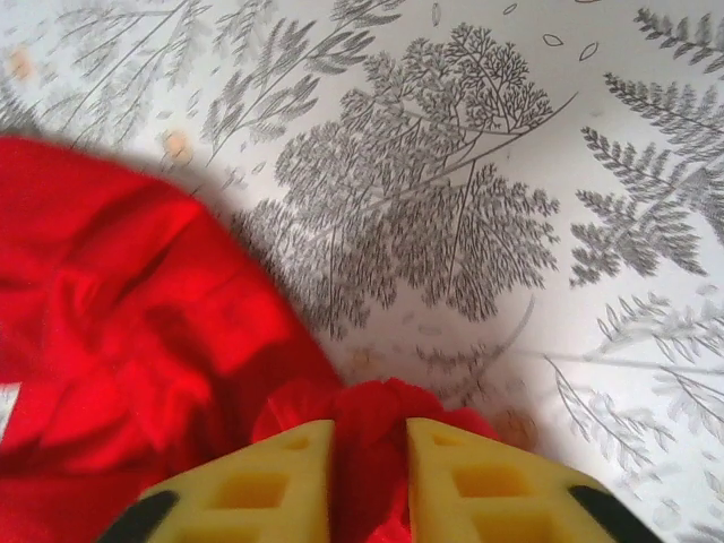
Q: from the fingertips, is the red cloth at (156, 353) under 2 inches away
Write 1 for yes and 0 for no.
A: 0
